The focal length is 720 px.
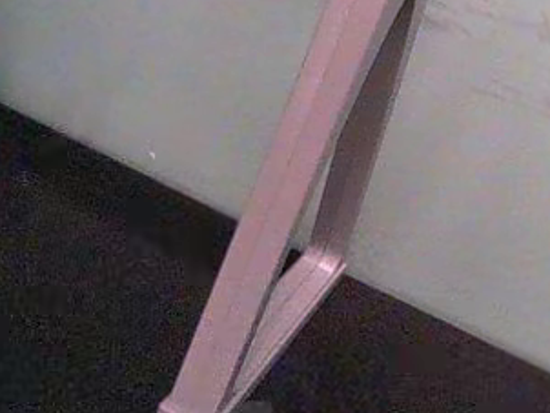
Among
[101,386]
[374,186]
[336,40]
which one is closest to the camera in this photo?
[336,40]

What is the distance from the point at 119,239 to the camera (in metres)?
0.418

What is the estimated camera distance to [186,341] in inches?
14.21

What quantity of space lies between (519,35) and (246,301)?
8.09 inches

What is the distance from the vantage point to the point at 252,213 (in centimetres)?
28.2

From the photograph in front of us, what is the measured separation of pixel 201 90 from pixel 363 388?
21.1 cm

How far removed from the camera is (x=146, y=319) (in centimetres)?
36.7

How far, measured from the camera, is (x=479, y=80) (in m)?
0.384

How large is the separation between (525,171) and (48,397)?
265 millimetres

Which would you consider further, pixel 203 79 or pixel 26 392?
pixel 203 79

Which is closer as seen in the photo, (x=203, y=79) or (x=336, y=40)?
(x=336, y=40)

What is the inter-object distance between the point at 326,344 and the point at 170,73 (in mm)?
199

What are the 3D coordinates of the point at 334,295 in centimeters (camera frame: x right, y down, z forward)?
(3.6, 5.3, 42.8)

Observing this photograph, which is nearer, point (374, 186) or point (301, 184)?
point (301, 184)

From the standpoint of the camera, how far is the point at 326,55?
0.858 ft

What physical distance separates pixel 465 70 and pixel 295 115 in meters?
0.156

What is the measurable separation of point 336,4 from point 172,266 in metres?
0.201

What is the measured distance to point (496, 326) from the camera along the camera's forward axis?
1.403ft

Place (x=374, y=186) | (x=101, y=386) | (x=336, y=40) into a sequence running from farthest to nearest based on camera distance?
(x=374, y=186) > (x=101, y=386) > (x=336, y=40)

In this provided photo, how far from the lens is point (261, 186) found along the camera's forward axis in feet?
0.915

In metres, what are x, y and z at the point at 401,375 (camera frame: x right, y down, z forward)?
(0.068, 0.091, 0.381)

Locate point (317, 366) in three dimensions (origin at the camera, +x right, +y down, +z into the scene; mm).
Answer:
(23, 82, 370)

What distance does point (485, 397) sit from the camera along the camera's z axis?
383 mm
